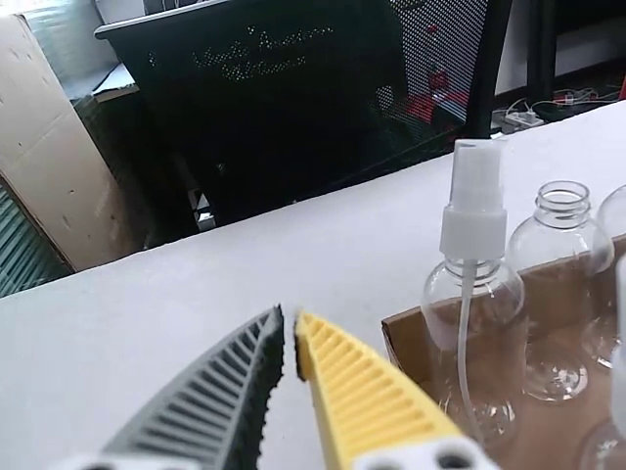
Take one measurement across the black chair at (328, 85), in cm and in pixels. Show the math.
True size ≈ 44.2 cm
Edge pixels: (160, 126), (479, 50)
Size in the image = √((479 - 160)² + (126 - 50)²) = 328 px
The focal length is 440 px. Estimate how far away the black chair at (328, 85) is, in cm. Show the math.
Depth = focal length × true size / size in the image = 440 × 44.2 / 328 = 59.3 cm
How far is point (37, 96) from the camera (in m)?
1.15
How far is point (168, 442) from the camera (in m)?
0.08
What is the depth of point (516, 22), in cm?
198.3
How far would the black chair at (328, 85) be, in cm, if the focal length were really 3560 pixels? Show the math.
Depth = focal length × true size / size in the image = 3560 × 44.2 / 328 = 479.7 cm
